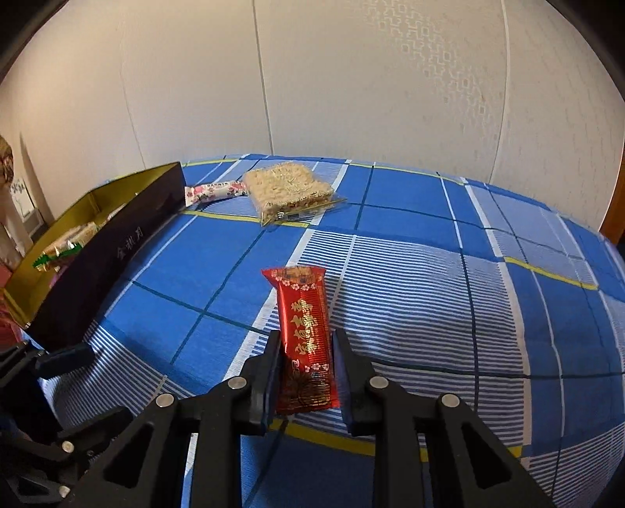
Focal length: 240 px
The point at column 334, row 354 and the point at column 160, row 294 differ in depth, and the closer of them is the point at column 334, row 354.
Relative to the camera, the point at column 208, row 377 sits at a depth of 11.7 centimetres.
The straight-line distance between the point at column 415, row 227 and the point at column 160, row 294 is 22.3 centimetres.
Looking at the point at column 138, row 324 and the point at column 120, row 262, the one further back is the point at column 120, row 262.
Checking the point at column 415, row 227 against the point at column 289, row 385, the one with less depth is the point at column 289, row 385.
